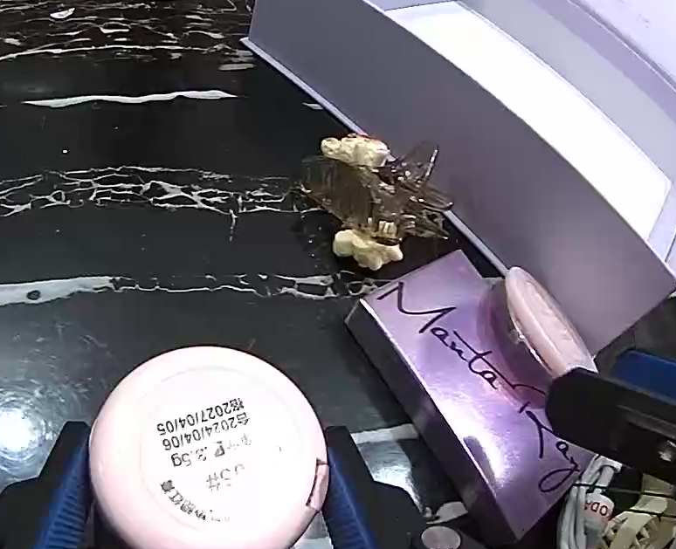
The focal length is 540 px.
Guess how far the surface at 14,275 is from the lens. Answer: 14.7 cm.
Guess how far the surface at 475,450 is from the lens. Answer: 14.9 cm.
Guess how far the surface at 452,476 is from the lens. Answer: 15.7 cm.
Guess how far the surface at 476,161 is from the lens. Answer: 20.3 cm.
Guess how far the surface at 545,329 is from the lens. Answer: 16.3 cm.
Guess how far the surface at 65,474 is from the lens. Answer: 8.5 cm.
